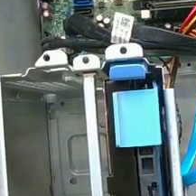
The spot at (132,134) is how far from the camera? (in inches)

Roughly 6.5 in

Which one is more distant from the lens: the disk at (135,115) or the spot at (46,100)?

The spot at (46,100)

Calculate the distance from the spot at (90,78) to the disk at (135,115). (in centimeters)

Roughly 2.7 cm

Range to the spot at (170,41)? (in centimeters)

Roughly 23.1 cm

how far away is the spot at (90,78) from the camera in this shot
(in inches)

Roughly 6.7 in

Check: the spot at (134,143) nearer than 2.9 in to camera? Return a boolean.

False

